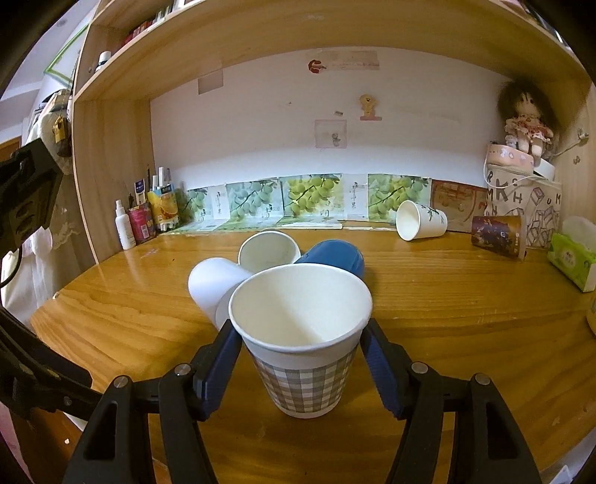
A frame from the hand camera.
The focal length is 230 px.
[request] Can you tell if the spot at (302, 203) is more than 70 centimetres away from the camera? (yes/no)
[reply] No
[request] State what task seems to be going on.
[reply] The gripper seems to be picking up or moving paper cups on the desk.
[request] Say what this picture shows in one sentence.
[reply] It shows a gripper holding a checked paper cup over a wooden desk with other cups and assorted items on it.
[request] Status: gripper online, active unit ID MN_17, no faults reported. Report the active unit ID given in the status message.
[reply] MN_17
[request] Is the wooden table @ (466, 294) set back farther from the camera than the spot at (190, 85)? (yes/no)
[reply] No
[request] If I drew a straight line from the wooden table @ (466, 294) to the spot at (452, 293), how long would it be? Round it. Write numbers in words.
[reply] Two centimetres
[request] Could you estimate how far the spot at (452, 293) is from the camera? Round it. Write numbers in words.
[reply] Twenty-three centimetres
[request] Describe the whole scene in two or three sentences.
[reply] A black two-fingered gripper holds a paper cup with a grey and white checked pattern above a wooden desk. Behind it are more cups, including a blue one, and some are lying on their sides. Along the back and sides are bottles, containers, boxes, a doll and a green tissue pack, with a wooden shelf overhead.
